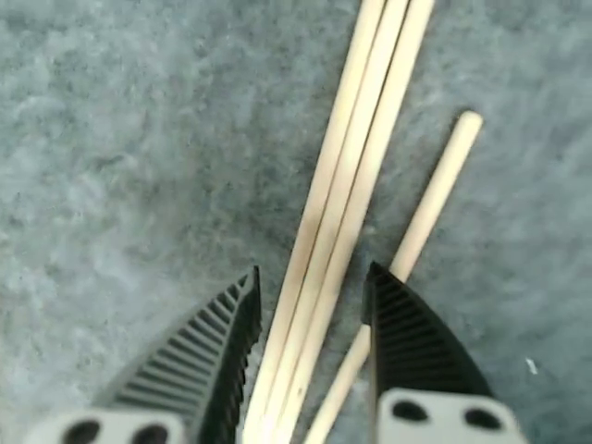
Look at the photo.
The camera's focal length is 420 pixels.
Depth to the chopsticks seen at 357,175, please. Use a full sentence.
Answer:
The camera's distance to the chopsticks seen at 357,175 comes out to 11.8cm.
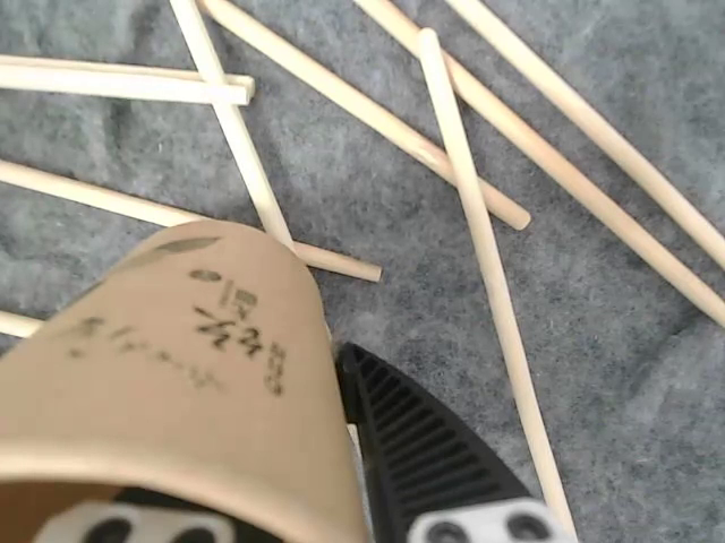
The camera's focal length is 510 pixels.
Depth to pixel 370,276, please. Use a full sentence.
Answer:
The camera's distance to pixel 370,276 comes out to 14.5cm.
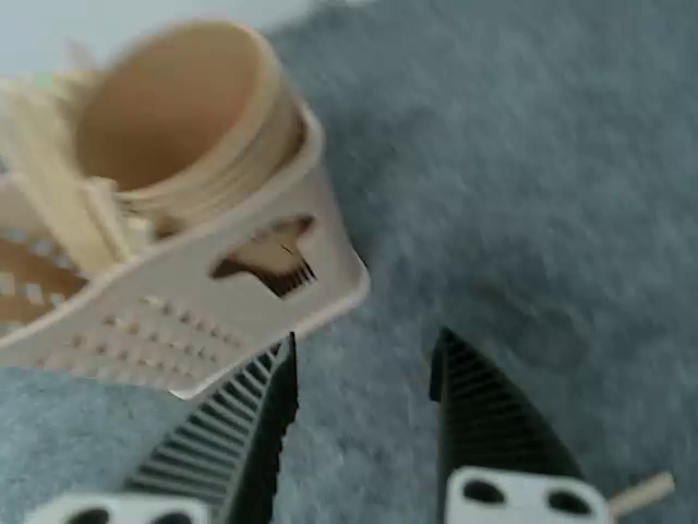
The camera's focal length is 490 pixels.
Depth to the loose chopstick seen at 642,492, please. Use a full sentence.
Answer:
The camera's distance to the loose chopstick seen at 642,492 comes out to 24.2cm.
